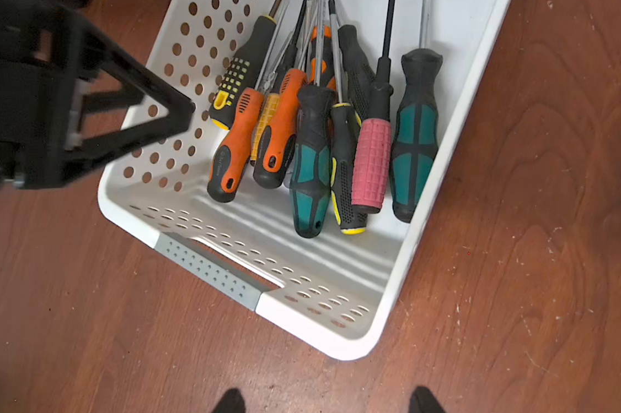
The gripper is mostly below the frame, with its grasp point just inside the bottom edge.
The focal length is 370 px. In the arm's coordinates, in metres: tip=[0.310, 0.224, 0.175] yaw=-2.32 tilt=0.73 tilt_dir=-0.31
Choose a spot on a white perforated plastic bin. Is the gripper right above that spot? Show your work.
White perforated plastic bin: pixel (337, 275)
Spot straight below the gripper: (412, 324)
Gap right in the image ≈ -0.051 m
Gap up in the image ≈ 0.029 m
Image right, in the arm's axes = (cos(yaw), sin(yaw)) = (cos(-2.32), sin(-2.32)) = (-0.681, -0.732)
Image up, in the arm's axes = (-sin(yaw), cos(yaw)) = (0.732, -0.681)
Move = gap right * image right + gap up * image up = -0.051 * (-0.681, -0.732) + 0.029 * (0.732, -0.681) = (0.056, 0.018) m
Target = tip + move = (0.310, 0.224) + (0.056, 0.018) = (0.366, 0.242) m
Distance to move = sqrt(0.056^2 + 0.018^2) = 0.059 m
Lined up (within 0.02 m)? 0.059 >= 0.02, so no
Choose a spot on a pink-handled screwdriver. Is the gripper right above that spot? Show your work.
Pink-handled screwdriver: pixel (374, 140)
Spot straight below the gripper: (412, 324)
Gap right in the image ≈ -0.013 m
Gap up in the image ≈ 0.108 m
Image right, in the arm's axes = (cos(yaw), sin(yaw)) = (cos(-2.32), sin(-2.32)) = (-0.681, -0.732)
Image up, in the arm's axes = (-sin(yaw), cos(yaw)) = (0.732, -0.681)
Move = gap right * image right + gap up * image up = -0.013 * (-0.681, -0.732) + 0.108 * (0.732, -0.681) = (0.088, -0.064) m
Target = tip + move = (0.310, 0.224) + (0.088, -0.064) = (0.398, 0.160) m
Distance to move = sqrt(0.088^2 + (-0.064)^2) = 0.109 m
Lined up (within 0.02 m)? 0.109 >= 0.02, so no
